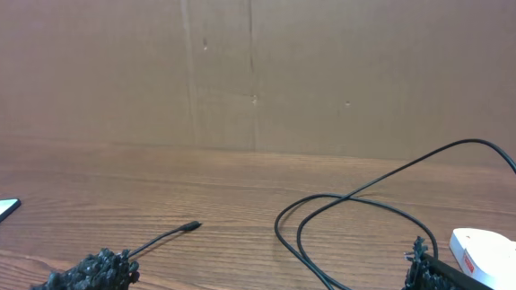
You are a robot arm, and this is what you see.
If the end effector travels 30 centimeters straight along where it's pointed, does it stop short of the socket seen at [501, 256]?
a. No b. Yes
a. No
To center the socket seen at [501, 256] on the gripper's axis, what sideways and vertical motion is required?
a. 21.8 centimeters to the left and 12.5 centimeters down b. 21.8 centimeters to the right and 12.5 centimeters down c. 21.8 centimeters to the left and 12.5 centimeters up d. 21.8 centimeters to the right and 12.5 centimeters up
b. 21.8 centimeters to the right and 12.5 centimeters down
